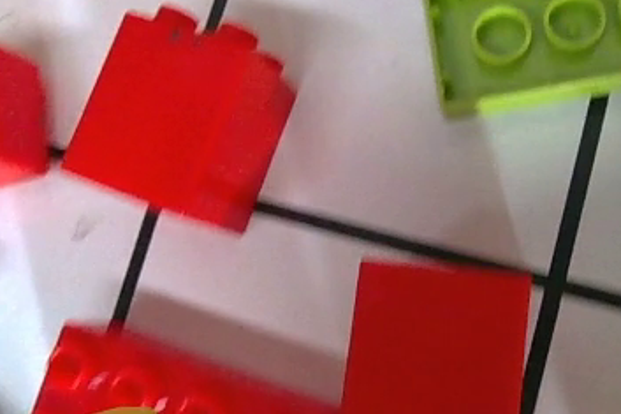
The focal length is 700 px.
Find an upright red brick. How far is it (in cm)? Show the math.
Location: (435, 372)
Edge pixels: (344, 379), (519, 399)
Size in pixels = √((519 - 344)² + (399 - 379)²) = 176 px
Physical size ≈ 3.2 cm
Distance = focal length · physical size / size in pixels = 700 · 3.2 / 176 = 12.7 cm
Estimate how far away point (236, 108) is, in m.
0.147
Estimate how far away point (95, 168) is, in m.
0.146
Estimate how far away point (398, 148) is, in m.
0.165
